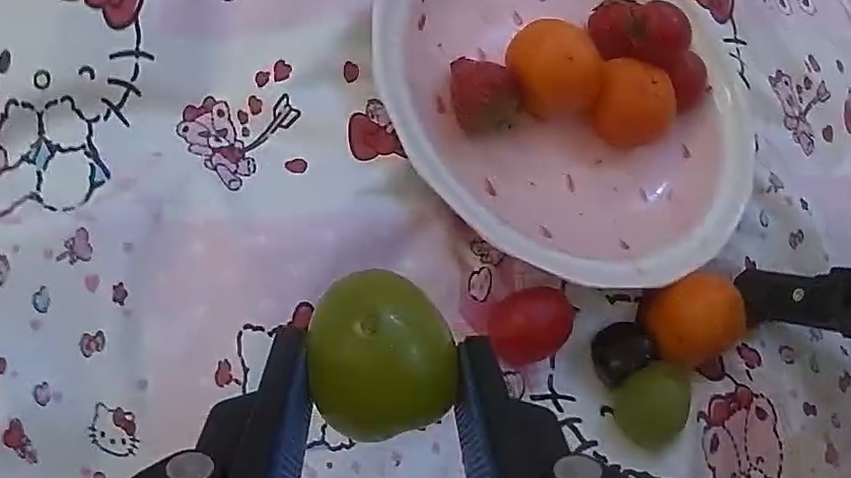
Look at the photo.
Which is the smaller object in reality, the strawberry at 486,101 or the pink strawberry-patterned plate at 605,216? -> the strawberry
I need the Hello Kitty cloth at 69,134 at the strawberry at 486,101. Do I move it left or right in the picture? -> right
Horizontal direction for moving the Hello Kitty cloth at 69,134 to the pink strawberry-patterned plate at 605,216? (left/right) -> right
To bring the red tomato at 530,322 to the Hello Kitty cloth at 69,134, is the motion to the right or to the left in the image? -> left
In this photo, would you say the strawberry at 486,101 is down or up from the red tomato at 530,322? -> up
